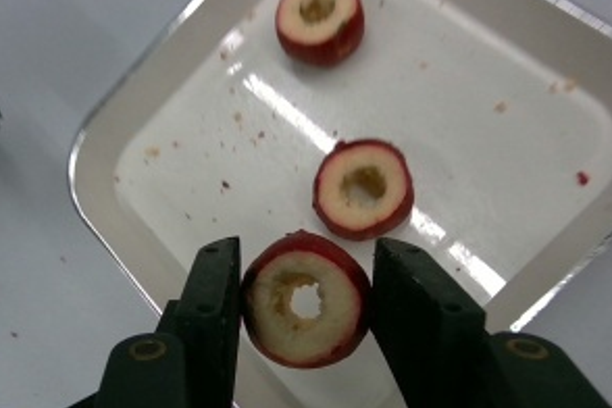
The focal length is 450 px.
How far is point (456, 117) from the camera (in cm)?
14.6
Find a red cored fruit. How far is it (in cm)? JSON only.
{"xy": [300, 342], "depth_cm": 9.2}
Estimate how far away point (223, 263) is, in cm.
8.8
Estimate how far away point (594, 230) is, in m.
0.120
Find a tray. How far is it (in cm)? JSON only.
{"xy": [527, 107], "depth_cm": 14.0}
